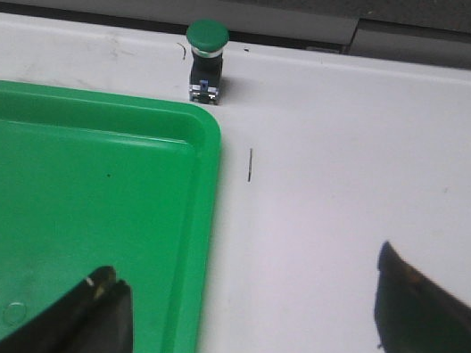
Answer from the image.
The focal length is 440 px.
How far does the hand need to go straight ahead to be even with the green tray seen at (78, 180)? About 25.5 centimeters.
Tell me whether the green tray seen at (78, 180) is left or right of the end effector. Left.
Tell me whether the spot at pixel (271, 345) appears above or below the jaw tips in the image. Below.
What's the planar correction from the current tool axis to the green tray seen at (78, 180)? Left 14.5 centimeters; down 6.7 centimeters.
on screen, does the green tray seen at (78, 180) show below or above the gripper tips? Above.
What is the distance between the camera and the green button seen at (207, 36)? About 39.2 centimeters.
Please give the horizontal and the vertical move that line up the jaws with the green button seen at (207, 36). Left 3.6 centimeters; up 4.9 centimeters.
